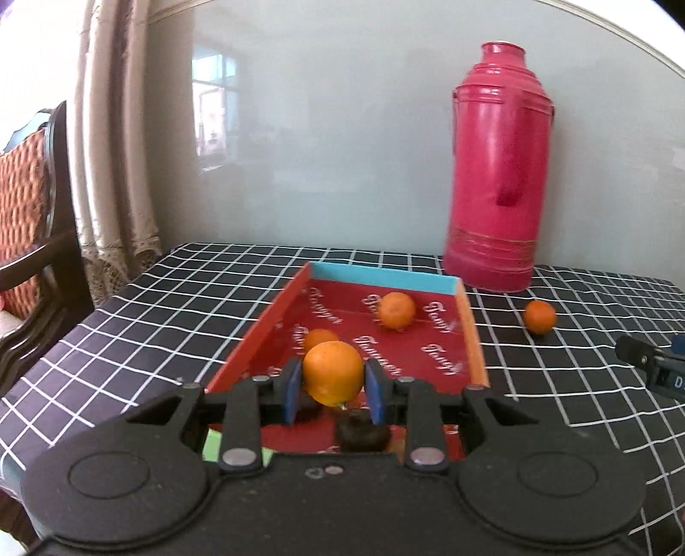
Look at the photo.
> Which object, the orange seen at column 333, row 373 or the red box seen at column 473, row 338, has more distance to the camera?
The red box
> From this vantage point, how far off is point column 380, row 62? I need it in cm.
43.8 centimeters
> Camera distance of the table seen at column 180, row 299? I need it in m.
0.390 meters
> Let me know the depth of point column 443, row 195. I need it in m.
0.516 meters
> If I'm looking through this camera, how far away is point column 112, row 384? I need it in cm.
24.0 centimeters
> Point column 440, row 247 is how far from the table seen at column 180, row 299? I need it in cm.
43.6 centimeters
